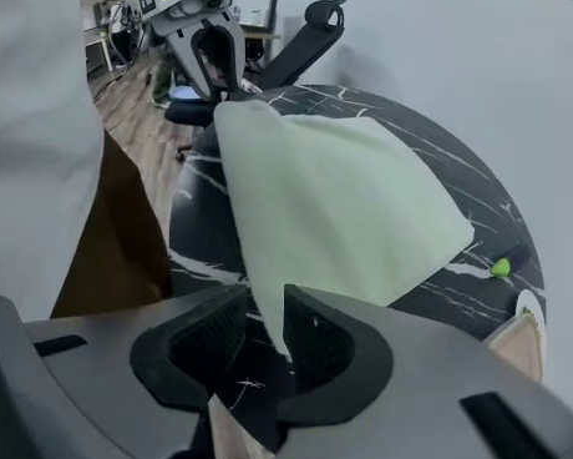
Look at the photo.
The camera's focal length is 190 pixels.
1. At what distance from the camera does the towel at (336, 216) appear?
206 millimeters
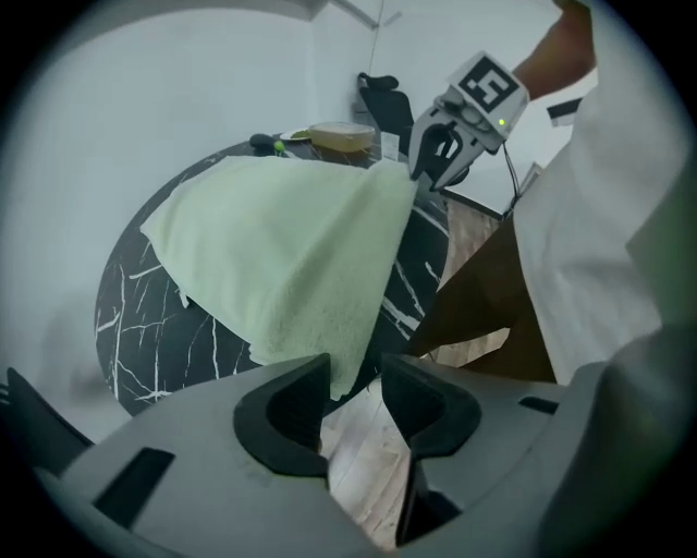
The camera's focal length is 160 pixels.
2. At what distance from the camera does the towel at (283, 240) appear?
174 millimeters
